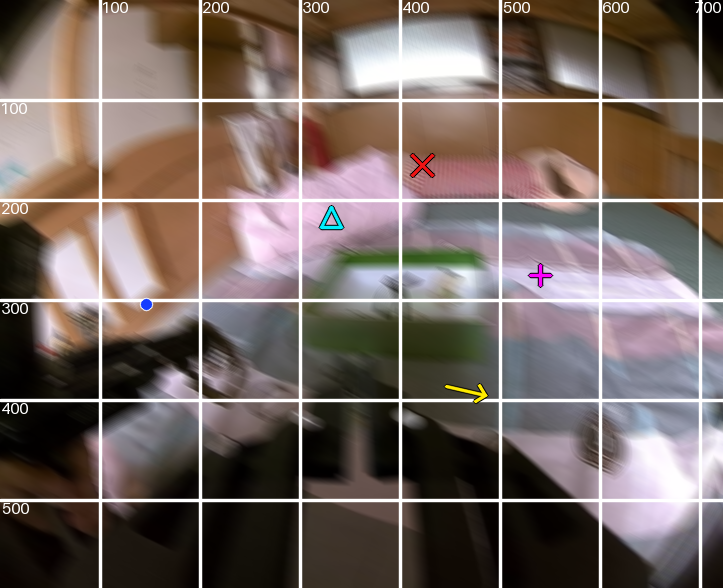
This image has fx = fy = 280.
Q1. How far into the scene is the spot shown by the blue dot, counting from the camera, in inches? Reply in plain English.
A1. The image puts the spot shown by the blue dot at a depth of 20.7 in.

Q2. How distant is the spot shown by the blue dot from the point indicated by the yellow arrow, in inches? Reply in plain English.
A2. Measured in 3D, the distance from the point indicated by the yellow arrow to the spot shown by the blue dot is 27.8 in.

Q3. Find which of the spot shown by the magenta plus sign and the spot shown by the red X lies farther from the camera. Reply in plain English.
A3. Of the spot shown by the magenta plus sign and the spot shown by the red X, the camera is farther from the spot shown by the red X.

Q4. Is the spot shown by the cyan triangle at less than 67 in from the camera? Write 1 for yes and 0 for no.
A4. 1

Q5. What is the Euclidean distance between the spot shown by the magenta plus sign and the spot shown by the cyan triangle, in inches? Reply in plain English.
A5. As the crow flies, the spot shown by the magenta plus sign to the spot shown by the cyan triangle is 21.5 in.

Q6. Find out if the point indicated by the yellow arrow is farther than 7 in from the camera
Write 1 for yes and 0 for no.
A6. 1

